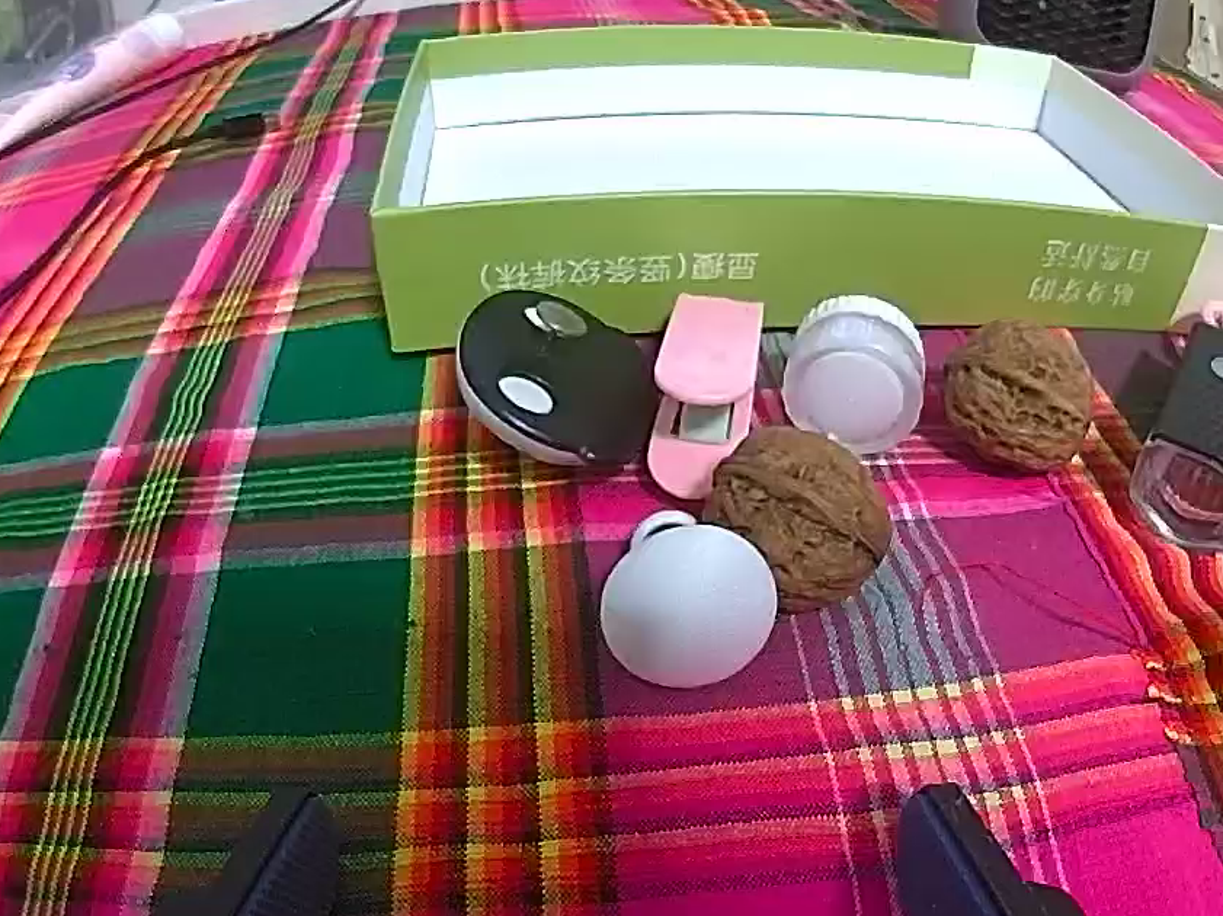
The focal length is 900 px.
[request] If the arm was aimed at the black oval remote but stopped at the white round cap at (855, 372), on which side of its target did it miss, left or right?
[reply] right
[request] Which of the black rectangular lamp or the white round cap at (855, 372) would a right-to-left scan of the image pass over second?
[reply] the white round cap
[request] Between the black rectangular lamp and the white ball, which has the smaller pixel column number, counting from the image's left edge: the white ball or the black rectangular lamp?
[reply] the white ball
